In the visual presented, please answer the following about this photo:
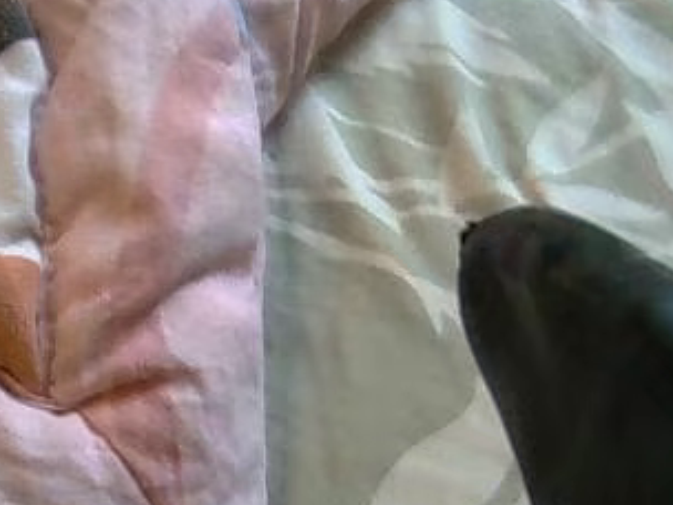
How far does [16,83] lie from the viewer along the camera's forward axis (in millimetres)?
156

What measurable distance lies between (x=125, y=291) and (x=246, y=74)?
5.4 centimetres

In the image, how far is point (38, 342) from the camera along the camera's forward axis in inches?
5.56

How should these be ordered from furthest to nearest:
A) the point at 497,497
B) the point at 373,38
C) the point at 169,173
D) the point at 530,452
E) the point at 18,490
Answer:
the point at 373,38
the point at 497,497
the point at 169,173
the point at 18,490
the point at 530,452

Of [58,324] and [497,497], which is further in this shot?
[497,497]

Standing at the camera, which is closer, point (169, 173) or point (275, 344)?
point (169, 173)

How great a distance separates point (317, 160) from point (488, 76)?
53mm

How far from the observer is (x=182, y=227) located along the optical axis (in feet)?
0.513

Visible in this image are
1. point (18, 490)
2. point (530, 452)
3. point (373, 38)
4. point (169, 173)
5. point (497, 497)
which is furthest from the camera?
point (373, 38)

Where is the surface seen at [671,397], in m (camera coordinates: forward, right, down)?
(0.068, 0.024, 0.011)

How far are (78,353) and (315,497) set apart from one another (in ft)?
0.203

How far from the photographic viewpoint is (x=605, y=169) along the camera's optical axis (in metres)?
0.229

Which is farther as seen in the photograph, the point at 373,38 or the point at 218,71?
the point at 373,38

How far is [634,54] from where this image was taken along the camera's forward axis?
24.9cm

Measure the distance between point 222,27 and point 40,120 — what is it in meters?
0.041

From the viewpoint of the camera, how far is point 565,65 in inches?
9.64

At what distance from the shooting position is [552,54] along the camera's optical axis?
246mm

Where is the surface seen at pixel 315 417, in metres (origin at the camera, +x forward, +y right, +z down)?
(0.186, -0.005, 0.035)

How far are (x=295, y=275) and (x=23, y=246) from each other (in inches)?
2.90

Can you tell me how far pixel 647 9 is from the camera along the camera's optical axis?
257 millimetres

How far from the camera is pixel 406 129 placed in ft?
0.751

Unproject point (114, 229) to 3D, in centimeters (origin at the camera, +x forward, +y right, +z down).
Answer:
(15.1, -3.9, -0.4)

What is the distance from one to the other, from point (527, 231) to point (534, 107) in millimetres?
150
